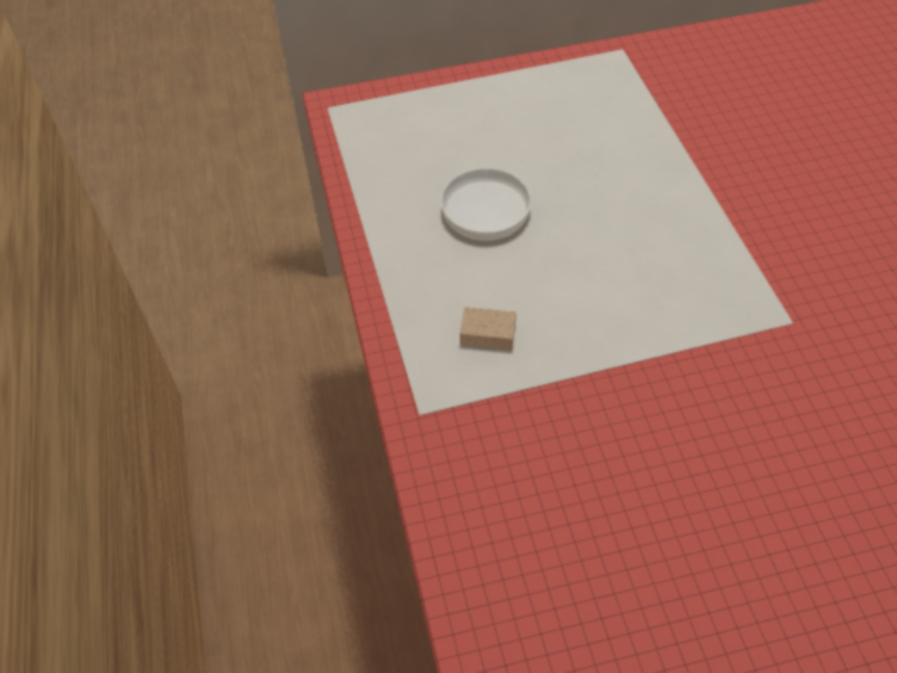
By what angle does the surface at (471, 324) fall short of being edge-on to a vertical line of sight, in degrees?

90°

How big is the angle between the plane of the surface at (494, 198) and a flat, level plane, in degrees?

0°

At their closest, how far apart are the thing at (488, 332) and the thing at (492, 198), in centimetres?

11.0 centimetres

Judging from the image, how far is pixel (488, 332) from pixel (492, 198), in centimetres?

21.8 centimetres

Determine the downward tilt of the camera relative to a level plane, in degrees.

53°

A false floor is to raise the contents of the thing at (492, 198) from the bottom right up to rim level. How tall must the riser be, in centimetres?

1.8 centimetres

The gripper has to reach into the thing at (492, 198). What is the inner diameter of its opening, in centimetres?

10.4 centimetres

